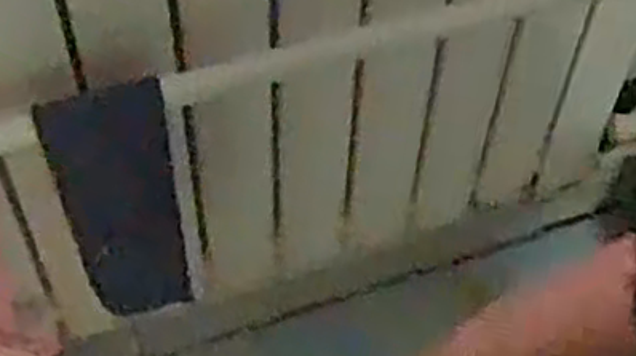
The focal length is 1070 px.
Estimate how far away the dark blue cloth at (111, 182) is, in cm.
81.7
